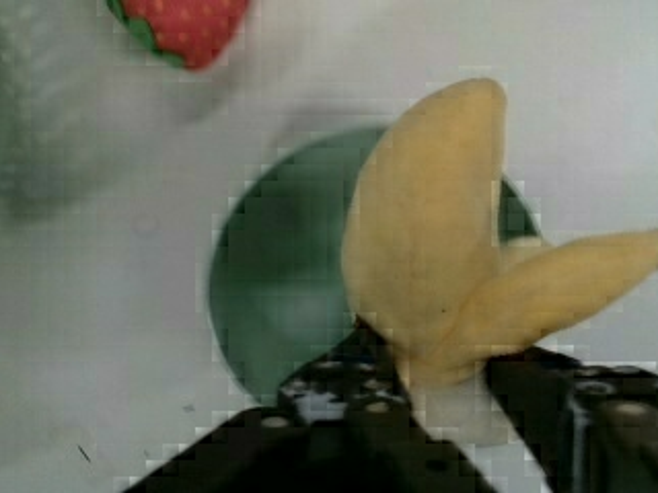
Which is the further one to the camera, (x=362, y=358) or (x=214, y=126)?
(x=214, y=126)

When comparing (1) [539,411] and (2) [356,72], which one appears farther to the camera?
(2) [356,72]

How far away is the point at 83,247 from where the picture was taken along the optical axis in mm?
282

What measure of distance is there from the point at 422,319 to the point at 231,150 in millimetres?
169

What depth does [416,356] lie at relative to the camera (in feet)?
0.50

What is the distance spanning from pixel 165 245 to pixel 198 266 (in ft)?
0.06

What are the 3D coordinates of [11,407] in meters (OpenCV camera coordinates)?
(-0.137, 0.070, 0.270)

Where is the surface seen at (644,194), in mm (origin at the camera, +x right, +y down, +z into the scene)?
(142, -24, 290)

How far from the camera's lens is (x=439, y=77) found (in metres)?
0.30

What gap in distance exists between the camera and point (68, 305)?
27.8 centimetres

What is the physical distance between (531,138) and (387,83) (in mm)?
71

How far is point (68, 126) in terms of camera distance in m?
0.29

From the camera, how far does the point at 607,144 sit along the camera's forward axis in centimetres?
29.3

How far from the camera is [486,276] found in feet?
0.49

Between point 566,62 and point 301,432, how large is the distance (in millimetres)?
253

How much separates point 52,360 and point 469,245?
0.21 metres

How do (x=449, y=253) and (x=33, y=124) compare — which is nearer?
(x=449, y=253)

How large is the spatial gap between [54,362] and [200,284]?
0.07 metres

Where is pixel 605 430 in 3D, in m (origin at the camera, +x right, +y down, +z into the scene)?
(0.050, 0.034, 0.117)

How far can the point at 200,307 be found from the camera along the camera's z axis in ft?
0.91

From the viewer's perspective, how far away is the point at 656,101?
0.973 ft
